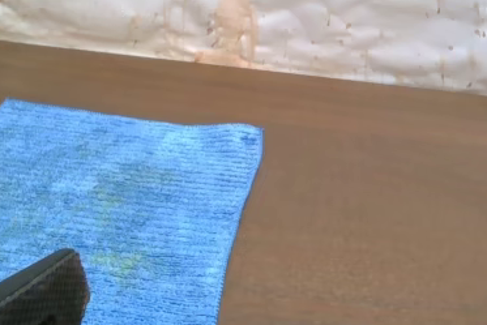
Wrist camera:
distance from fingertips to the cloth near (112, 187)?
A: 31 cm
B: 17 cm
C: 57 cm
A

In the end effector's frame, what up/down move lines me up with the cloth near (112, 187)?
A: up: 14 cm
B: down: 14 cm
B

